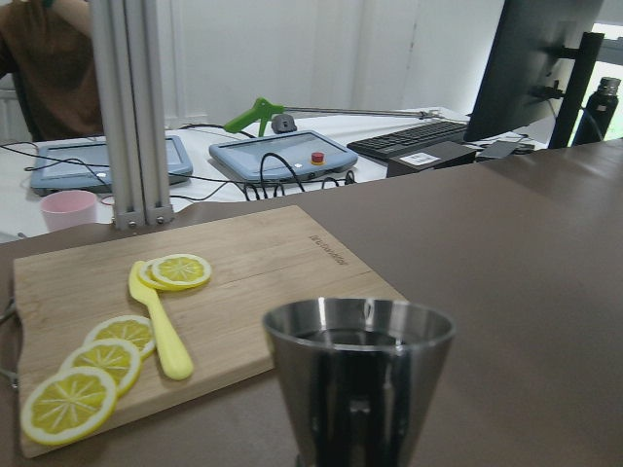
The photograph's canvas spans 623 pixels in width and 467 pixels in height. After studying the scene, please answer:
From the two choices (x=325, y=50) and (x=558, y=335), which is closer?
(x=558, y=335)

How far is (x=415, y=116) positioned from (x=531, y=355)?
3.795 feet

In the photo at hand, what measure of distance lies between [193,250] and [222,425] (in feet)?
0.718

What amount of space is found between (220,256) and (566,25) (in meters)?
0.902

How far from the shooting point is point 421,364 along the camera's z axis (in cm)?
9.4

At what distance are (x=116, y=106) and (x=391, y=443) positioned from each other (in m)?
0.482

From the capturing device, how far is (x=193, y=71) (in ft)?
7.910

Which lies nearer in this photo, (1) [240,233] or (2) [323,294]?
(2) [323,294]

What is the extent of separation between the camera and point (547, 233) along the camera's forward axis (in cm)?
63.0

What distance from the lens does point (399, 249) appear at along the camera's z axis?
56.3 cm

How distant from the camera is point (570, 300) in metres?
0.494

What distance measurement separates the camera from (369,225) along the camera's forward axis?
615 mm

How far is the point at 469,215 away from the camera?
66.3cm

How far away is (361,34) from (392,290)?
2309 mm

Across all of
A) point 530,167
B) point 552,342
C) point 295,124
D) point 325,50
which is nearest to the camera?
point 552,342

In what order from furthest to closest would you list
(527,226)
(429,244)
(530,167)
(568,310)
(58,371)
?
(530,167)
(527,226)
(429,244)
(568,310)
(58,371)

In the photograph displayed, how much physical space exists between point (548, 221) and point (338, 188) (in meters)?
0.315

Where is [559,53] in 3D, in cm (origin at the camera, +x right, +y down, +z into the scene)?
(53.4, -39.4, 97.5)

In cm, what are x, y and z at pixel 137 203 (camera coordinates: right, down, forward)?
(-20.8, -3.8, 53.9)

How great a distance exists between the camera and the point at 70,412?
301 mm

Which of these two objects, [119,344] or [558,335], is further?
[558,335]

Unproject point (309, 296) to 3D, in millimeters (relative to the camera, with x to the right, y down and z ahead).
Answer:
(-3, 59, 441)

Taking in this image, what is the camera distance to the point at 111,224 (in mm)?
556
